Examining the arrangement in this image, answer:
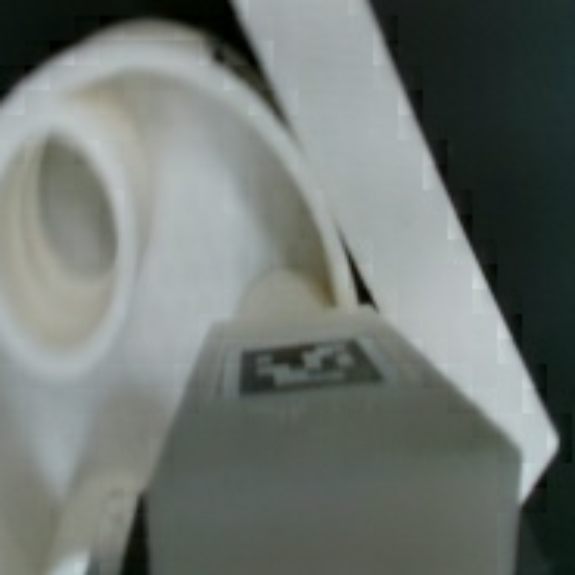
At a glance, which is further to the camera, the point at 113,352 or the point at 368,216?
the point at 113,352

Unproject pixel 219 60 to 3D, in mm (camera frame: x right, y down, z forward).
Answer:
(-14, -27, 102)

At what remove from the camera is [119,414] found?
13.3cm

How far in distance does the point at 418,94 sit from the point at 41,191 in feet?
0.322

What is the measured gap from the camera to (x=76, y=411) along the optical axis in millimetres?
132

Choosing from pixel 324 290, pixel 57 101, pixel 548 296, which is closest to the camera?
pixel 57 101

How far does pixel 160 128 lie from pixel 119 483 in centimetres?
5.5

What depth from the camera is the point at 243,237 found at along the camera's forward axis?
0.416 ft

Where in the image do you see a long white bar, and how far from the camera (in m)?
[346, 135], 0.103 m

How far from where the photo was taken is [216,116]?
0.388 feet

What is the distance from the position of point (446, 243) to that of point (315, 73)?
3.6cm

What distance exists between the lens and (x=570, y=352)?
15.2cm

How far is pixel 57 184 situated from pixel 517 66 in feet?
0.399

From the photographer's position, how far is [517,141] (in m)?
0.137

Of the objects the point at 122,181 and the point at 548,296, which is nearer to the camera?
the point at 122,181

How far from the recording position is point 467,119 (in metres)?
0.135

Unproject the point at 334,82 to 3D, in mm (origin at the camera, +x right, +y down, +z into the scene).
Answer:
(10, -24, 101)

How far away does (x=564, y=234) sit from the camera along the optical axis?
144mm
